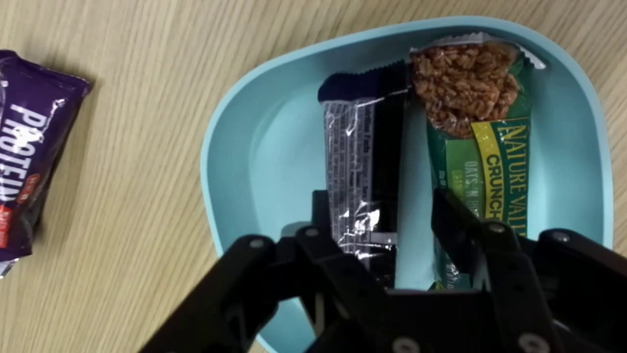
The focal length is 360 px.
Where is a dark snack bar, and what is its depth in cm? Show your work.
Pixel: (364, 166)
Edge pixels: (326, 168), (399, 173)
Size in the image = sqrt((399 - 326)^2 + (173 - 168)^2) = 73 px
Actual size ≈ 3.6 cm
Depth = focal length * actual size / size in the image = 360 * 3.6 / 73 = 17.8 cm
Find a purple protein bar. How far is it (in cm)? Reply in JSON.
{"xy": [34, 147], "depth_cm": 20.5}
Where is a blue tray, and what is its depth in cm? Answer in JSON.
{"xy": [284, 147], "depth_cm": 20.3}
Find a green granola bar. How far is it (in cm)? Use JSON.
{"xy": [482, 166], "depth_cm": 16.1}
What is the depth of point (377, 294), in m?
0.084
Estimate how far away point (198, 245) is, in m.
0.233
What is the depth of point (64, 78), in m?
0.203
